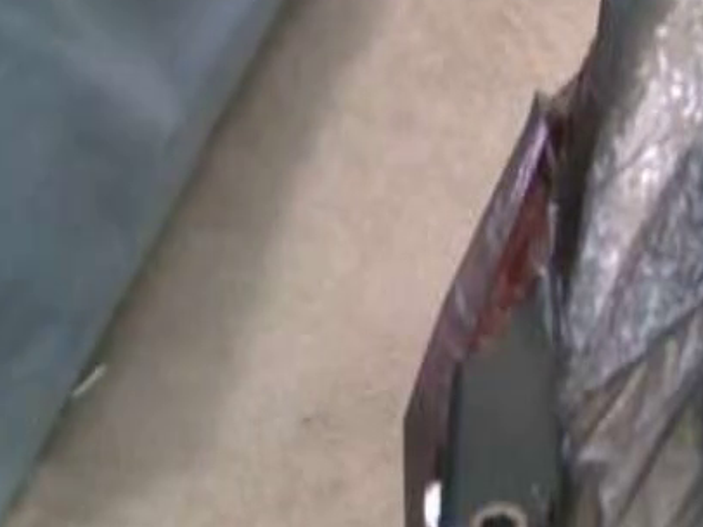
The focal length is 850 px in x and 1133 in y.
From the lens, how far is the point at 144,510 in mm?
485

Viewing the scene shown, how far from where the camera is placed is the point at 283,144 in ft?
2.090

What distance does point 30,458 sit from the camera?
497 mm

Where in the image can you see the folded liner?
(667, 240)

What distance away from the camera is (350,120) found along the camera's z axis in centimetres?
64.8

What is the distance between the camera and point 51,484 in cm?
49.9

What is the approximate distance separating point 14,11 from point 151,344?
0.956ft

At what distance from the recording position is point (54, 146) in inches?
11.56

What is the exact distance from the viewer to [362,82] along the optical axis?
26.43 inches

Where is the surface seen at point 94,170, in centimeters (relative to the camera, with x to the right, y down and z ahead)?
(-8.6, -2.4, 31.4)

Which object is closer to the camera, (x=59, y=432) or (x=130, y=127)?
(x=130, y=127)

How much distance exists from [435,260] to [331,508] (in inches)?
6.13

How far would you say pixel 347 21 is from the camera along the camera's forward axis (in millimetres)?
711

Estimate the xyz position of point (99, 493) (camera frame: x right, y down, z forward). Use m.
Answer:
(-0.134, 0.095, 0.492)

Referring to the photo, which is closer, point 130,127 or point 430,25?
point 130,127

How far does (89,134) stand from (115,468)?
9.01 inches

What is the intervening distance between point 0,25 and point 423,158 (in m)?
0.389

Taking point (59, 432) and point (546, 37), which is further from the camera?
point (546, 37)
